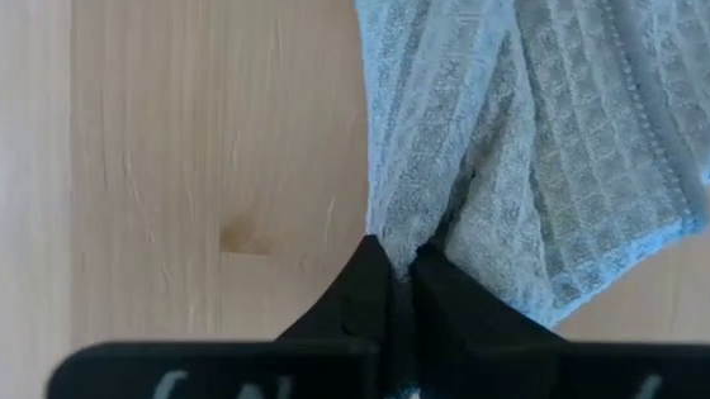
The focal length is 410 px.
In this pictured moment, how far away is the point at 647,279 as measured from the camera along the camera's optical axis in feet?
0.391

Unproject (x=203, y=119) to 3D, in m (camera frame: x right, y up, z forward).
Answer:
(-0.042, 0.022, 0.115)

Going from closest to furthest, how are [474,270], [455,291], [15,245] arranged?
[455,291], [474,270], [15,245]

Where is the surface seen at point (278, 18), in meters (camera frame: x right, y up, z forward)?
(-0.021, 0.049, 0.110)

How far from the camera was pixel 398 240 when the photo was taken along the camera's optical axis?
99 millimetres

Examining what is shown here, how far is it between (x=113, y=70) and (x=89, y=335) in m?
0.080

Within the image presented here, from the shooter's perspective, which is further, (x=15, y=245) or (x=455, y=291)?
(x=15, y=245)

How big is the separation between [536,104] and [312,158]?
6.2cm

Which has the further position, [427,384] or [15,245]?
[15,245]

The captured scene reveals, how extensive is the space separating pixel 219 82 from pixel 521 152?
8.3 cm

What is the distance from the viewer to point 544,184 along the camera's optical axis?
0.355 feet

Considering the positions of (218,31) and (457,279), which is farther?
(218,31)

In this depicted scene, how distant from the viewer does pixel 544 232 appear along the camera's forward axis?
0.353ft

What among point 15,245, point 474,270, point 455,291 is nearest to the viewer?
point 455,291

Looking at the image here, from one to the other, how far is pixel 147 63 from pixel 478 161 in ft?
0.307

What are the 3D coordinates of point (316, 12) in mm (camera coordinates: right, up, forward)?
(-10, 50, 109)

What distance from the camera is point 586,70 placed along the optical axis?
0.109 m

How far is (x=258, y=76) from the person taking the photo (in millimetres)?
112

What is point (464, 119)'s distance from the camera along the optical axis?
103 mm

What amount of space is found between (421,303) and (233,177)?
0.064m

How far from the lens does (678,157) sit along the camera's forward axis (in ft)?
0.357

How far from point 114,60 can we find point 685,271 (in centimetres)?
17.3

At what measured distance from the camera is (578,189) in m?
0.108
